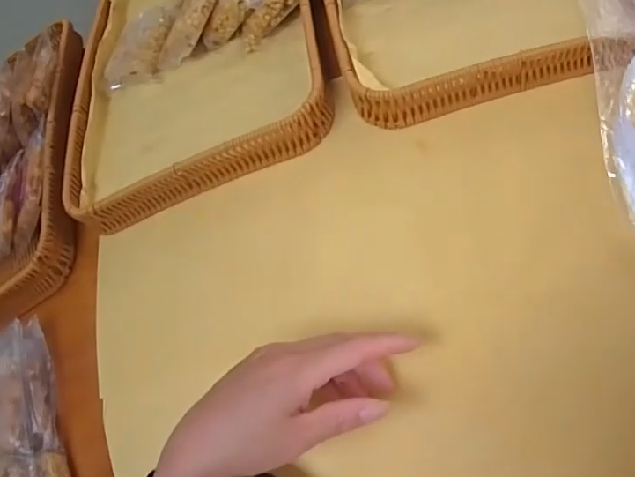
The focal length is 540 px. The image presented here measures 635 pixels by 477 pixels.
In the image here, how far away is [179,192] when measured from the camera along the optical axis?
0.44 m

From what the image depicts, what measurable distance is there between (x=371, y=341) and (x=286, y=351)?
0.154ft

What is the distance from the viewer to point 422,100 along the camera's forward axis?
38.0 cm

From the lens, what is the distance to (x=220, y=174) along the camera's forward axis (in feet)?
1.41

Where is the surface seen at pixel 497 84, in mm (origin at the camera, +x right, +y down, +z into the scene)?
(128, -117, 375)

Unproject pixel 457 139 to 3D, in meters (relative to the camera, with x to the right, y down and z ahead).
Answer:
(0.105, -0.077, 0.401)

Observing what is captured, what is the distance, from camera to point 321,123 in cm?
41.3

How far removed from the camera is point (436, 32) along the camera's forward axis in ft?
1.40

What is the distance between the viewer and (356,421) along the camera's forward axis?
281 mm

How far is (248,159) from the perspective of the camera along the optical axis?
1.377 feet

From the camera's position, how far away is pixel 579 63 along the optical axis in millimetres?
354

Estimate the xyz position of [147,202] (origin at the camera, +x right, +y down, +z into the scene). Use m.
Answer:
(-0.146, -0.030, 0.438)

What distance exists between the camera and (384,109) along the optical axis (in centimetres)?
38.8
